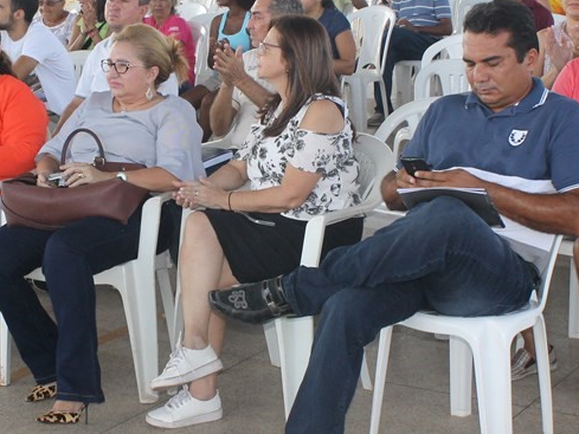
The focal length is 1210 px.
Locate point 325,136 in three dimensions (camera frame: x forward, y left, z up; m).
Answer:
(3.51, -0.10, 0.23)

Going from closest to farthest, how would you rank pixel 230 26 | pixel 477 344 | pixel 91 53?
1. pixel 477 344
2. pixel 91 53
3. pixel 230 26

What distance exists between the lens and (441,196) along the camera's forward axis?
3.09 meters

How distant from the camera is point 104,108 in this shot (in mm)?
4048

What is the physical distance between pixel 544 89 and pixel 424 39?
506 centimetres

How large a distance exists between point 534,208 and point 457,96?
45 centimetres

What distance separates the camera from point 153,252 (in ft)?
12.4

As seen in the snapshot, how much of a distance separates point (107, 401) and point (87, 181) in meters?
0.69

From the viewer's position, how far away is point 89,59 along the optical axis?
5.17m

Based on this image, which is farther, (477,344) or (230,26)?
(230,26)

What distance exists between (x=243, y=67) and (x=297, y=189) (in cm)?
100

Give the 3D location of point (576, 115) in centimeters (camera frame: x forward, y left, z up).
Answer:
(328, -76, 27)

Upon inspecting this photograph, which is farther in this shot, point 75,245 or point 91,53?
point 91,53

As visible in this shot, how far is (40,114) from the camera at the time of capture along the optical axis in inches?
168

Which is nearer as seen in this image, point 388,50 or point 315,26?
point 315,26

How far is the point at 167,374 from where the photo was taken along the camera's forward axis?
3458mm

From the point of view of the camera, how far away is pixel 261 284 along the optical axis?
316 cm

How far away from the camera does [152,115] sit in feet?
13.0

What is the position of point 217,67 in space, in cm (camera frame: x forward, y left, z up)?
(426, 26, 53)

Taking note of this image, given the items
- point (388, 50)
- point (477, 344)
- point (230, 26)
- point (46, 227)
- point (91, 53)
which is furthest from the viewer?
point (388, 50)

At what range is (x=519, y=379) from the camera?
3.88 metres

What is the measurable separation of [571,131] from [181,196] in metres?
1.12

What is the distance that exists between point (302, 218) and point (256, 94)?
3.28 feet
